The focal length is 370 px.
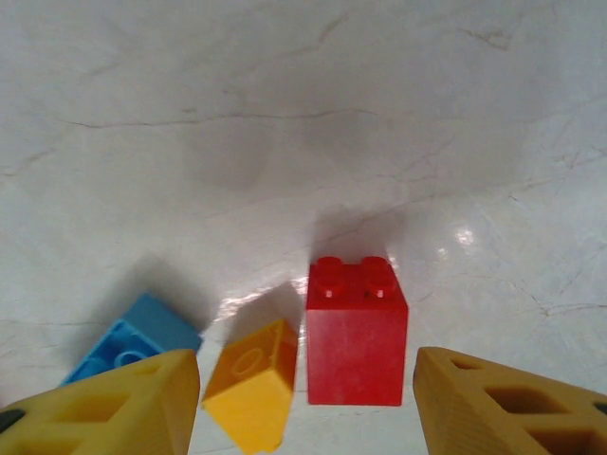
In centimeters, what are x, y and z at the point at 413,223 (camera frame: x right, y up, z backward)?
(4.1, 0.2, -13.5)

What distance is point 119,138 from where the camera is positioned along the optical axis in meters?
0.132

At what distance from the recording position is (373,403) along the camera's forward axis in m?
0.123

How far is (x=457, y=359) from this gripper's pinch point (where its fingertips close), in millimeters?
36

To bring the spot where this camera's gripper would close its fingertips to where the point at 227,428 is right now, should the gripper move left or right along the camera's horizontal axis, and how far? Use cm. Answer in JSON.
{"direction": "left", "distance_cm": 2.7}

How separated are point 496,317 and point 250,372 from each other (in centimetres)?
9.7

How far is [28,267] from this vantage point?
0.497 feet

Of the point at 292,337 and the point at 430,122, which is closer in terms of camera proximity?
the point at 430,122

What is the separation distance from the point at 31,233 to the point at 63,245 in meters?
0.013

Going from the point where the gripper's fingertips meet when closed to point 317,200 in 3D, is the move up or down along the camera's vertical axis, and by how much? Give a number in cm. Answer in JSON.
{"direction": "up", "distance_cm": 4.5}

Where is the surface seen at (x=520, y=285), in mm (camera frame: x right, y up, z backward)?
(84, -22, -141)

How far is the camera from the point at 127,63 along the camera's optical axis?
0.124m

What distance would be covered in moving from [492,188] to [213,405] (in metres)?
0.123

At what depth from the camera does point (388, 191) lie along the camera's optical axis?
0.132m

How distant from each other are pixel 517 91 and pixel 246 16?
9.0 centimetres

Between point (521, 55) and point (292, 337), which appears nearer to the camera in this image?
point (521, 55)

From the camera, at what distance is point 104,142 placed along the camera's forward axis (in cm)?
13.3

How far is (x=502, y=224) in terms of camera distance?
0.438 feet

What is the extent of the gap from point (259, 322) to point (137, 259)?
55mm

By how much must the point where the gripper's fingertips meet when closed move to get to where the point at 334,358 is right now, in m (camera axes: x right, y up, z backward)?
(0.010, -0.006, -0.026)

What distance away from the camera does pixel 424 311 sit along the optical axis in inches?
5.77

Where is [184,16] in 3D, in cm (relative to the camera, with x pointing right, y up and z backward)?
(-3.7, 6.8, -11.8)

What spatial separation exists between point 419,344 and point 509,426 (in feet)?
0.319

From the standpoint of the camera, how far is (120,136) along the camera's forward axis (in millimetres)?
132
